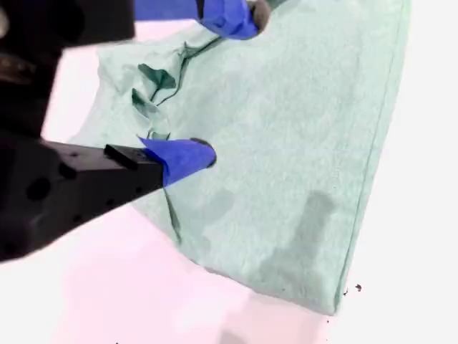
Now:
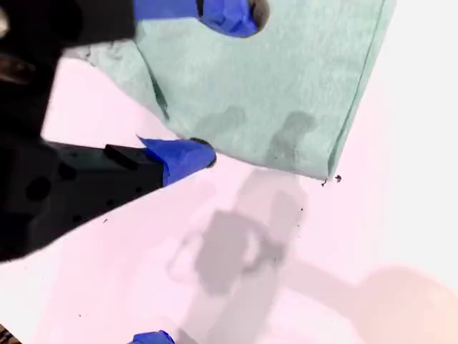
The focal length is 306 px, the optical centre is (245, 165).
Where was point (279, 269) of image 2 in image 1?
out of view
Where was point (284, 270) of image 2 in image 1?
out of view
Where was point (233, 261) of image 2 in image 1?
out of view
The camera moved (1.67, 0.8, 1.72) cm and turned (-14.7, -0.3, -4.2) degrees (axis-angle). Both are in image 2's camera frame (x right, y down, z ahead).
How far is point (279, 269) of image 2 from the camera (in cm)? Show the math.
In image 1: out of view, so can't triangulate
Estimated depth ≈ 17.9 cm
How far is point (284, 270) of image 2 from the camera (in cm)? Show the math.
In image 1: out of view, so can't triangulate
Estimated depth ≈ 17.8 cm
